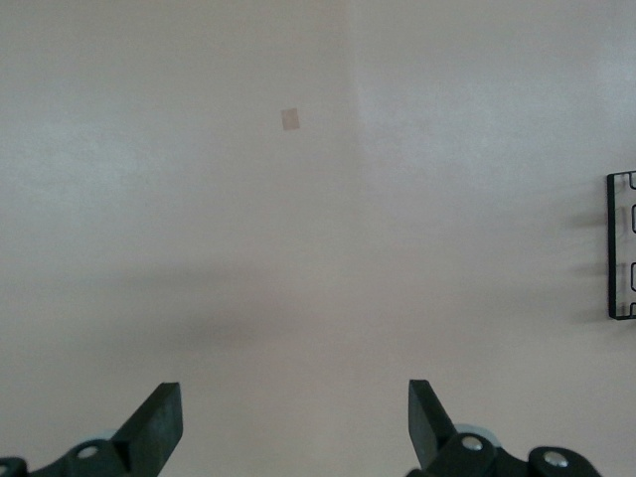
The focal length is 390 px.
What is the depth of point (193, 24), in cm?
54.7
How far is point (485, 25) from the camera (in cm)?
54.4
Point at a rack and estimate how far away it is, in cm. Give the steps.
Location: (621, 183)
Opposite edges: (621, 172), (621, 319)
Apparent size = 319 − 172 = 147 px
Physical size ≈ 22.7 cm
Distance = focal length × physical size / apparent size = 390 × 22.7 / 147 = 60.2 cm
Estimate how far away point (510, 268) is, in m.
0.591
